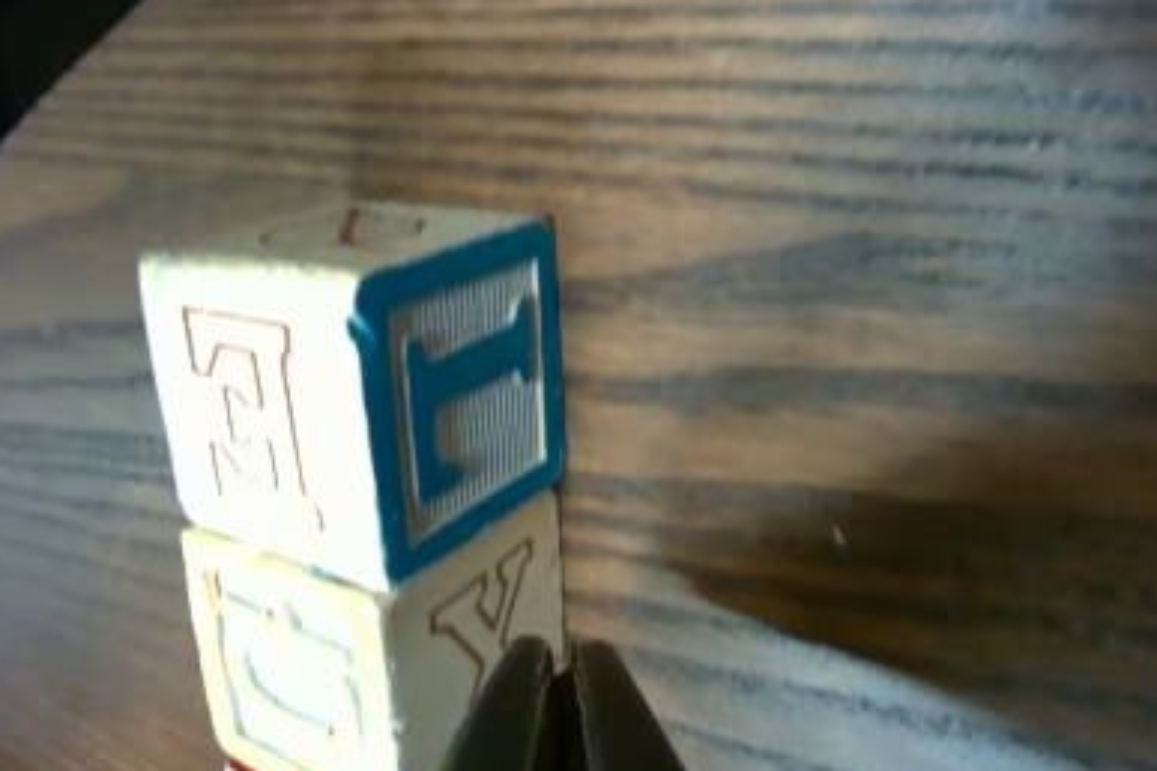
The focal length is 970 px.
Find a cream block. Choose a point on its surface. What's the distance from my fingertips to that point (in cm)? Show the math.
Where the fingertips would meet: at (554, 692), depth ~ 9.5 cm
Cream block: at (357, 327), depth ~ 8.1 cm
Forward = object depth - fingertip depth = 8.1 - 9.5 = -1.4 cm
Right of the fingertips ~ -1.6 cm
Down from the fingertips ~ -3.6 cm
Straight-line distance = sqrt(forward**2 + right**2 + down**2) = sqrt((-1.4)**2 + (-1.6)**2 + (-3.6)**2) = 4.2 cm
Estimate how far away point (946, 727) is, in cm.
9.2
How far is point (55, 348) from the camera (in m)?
0.17
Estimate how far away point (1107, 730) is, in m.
0.08
